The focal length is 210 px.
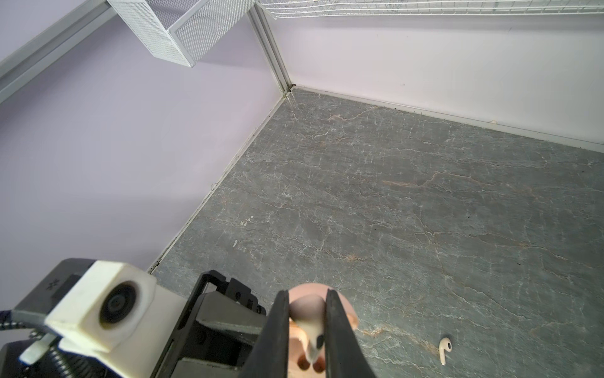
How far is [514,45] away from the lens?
343mm

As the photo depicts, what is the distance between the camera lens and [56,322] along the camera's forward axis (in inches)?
3.59

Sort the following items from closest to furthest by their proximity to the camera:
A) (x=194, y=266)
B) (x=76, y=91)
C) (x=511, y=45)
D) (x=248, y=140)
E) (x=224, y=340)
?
(x=224, y=340)
(x=511, y=45)
(x=76, y=91)
(x=194, y=266)
(x=248, y=140)

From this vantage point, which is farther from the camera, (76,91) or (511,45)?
(76,91)

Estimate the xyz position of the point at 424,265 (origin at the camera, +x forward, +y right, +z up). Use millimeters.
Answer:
(364, 209, -131)

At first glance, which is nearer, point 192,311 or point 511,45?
point 192,311

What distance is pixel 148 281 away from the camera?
0.404ft

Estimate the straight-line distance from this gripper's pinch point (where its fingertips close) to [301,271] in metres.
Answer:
0.347

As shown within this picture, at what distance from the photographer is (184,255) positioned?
53.1cm

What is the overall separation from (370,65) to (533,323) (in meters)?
0.533

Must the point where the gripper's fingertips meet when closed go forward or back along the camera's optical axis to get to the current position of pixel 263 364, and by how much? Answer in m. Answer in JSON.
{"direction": "back", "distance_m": 0.036}

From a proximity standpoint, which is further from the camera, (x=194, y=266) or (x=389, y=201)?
(x=194, y=266)

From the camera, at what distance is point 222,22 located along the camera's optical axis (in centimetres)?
38.9

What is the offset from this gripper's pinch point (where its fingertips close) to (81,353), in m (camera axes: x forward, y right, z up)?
(0.004, -0.105, -0.024)

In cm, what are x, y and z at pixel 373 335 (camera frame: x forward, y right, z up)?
(34.1, 11.2, -22.7)

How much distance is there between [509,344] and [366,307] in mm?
189

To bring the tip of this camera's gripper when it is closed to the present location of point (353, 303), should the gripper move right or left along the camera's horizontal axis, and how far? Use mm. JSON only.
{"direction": "right", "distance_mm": 86}

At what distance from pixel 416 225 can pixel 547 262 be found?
0.584 ft

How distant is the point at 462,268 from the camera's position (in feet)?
1.133

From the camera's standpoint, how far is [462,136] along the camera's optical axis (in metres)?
0.451

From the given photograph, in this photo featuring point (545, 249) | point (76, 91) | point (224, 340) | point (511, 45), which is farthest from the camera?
point (76, 91)

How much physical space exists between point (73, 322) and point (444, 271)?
1.412 feet

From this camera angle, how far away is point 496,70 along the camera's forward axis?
1.251 feet

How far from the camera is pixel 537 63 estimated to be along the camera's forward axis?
34.1 cm

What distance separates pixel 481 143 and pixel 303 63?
1.636 feet

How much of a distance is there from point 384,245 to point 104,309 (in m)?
0.390

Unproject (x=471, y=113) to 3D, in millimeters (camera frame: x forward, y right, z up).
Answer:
(467, 372, 144)
